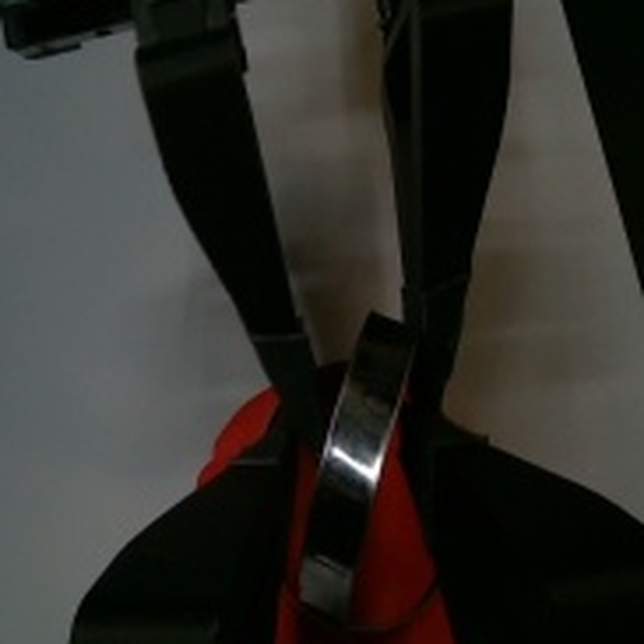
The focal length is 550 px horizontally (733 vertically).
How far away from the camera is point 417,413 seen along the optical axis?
0.443 feet

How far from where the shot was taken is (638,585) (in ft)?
0.23

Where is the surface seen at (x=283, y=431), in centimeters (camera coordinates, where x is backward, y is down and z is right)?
(-13.4, 2.0, -0.9)

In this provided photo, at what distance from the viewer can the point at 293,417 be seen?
0.452ft

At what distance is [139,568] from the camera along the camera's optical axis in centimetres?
8.0

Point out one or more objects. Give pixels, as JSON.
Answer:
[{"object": "cutter", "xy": [357, 476]}, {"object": "dough", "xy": [339, 621]}]

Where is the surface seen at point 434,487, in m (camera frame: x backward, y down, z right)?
(-0.118, 0.027, 0.024)

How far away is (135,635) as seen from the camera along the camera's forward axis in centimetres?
7.0

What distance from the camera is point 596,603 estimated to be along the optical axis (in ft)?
0.23

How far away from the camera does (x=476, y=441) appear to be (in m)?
0.12

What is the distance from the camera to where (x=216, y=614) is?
0.07 metres
